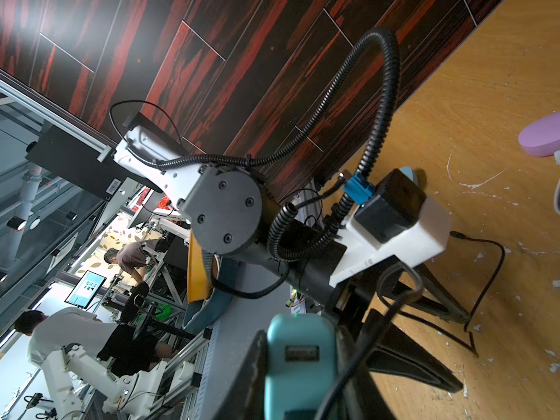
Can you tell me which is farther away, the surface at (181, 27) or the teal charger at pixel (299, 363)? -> The surface at (181, 27) is deeper.
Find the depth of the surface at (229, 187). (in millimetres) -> Maybe 168 mm.
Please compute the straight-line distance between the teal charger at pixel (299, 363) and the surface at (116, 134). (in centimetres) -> Approximately 79 cm.
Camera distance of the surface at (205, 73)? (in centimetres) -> That's 59 cm.
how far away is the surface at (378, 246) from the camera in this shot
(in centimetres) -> 15 cm or so.
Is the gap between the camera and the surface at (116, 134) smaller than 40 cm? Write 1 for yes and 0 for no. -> 0
